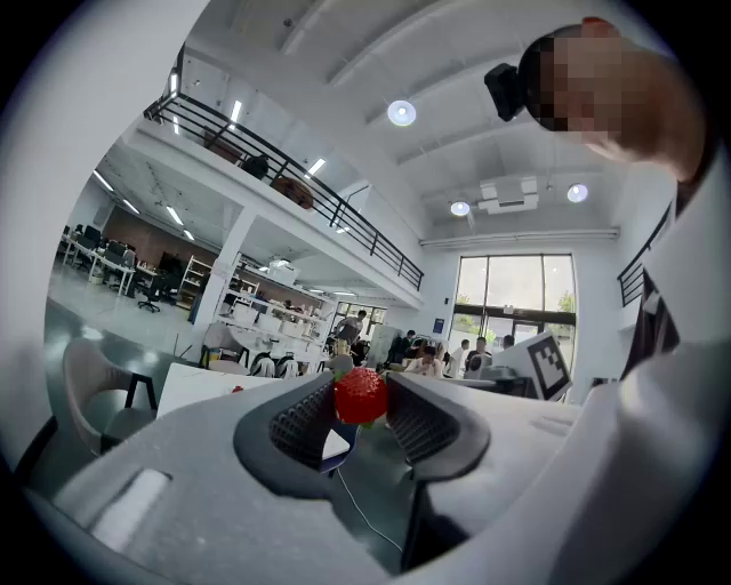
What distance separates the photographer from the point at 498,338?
3982 millimetres

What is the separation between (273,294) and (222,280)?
15.690 feet

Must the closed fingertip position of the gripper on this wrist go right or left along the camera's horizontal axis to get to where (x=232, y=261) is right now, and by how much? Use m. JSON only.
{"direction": "left", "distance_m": 1.838}

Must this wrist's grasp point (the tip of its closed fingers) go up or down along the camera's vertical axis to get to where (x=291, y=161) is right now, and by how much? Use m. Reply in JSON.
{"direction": "up", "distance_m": 2.430}

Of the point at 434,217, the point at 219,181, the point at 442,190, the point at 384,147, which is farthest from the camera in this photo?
the point at 434,217

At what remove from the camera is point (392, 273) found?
173.15 inches

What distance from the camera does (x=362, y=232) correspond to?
4.241 m

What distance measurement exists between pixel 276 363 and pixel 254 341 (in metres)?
0.766

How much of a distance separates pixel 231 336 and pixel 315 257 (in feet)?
8.784

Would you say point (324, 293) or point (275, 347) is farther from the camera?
point (324, 293)

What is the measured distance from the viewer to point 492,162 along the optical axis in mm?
3099

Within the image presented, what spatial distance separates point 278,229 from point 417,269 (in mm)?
4462

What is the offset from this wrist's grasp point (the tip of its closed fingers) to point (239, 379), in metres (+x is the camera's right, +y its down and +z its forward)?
(-0.708, 0.458, 0.685)

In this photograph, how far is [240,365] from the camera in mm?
1565

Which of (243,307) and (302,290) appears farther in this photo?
(302,290)

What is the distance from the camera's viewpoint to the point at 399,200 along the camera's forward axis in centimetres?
491.1

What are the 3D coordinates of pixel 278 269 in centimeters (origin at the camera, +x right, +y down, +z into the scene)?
(-143.3, -36.1, 275.7)

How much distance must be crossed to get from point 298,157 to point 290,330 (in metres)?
5.062

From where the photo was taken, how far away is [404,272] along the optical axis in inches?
209.16

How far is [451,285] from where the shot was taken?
5239mm

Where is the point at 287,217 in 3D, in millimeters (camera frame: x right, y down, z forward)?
(-1223, -1185, 2564)

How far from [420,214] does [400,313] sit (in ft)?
11.811

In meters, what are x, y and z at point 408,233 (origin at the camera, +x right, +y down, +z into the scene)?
(1.536, -1.900, 5.518)

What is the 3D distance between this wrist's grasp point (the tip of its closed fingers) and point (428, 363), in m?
2.425

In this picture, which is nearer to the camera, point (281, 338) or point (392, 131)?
point (281, 338)

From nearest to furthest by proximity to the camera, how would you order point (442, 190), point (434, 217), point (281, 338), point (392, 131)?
point (281, 338), point (392, 131), point (442, 190), point (434, 217)

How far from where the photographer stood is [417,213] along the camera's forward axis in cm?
550.3
